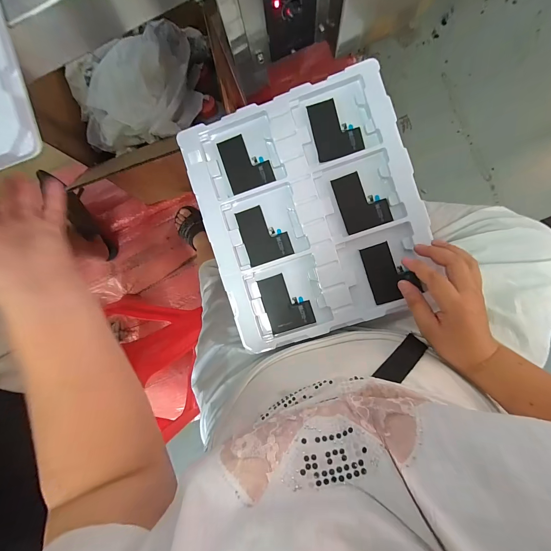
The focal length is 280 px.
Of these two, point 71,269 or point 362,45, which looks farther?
point 362,45

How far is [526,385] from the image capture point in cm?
27.7

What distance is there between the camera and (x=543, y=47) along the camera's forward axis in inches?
35.33

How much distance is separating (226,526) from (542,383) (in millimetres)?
310

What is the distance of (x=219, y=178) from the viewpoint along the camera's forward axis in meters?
0.386

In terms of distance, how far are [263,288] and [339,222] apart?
0.133 metres

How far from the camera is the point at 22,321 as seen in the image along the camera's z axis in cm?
20.3

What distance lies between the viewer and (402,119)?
36.25 inches

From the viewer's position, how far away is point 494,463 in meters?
0.149

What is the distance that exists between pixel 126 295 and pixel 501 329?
1077mm

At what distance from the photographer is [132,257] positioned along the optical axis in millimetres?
1000

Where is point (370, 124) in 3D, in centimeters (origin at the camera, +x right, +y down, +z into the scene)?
(12.3, -19.6, 36.9)

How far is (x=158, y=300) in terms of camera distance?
0.998 m

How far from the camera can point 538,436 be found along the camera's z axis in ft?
0.500

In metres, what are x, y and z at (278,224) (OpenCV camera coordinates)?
(0.004, -0.070, 0.386)

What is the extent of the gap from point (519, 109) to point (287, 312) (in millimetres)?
1113

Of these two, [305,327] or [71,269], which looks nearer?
[71,269]

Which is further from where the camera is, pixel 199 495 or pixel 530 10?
pixel 530 10

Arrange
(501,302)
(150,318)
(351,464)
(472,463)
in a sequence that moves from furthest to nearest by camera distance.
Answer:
(150,318)
(501,302)
(351,464)
(472,463)

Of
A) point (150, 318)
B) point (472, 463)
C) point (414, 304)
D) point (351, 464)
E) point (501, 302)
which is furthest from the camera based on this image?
point (150, 318)

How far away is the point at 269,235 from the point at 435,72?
0.964 metres

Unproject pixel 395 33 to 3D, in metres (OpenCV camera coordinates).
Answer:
(0.381, -0.771, 0.909)

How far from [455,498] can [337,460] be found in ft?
0.208
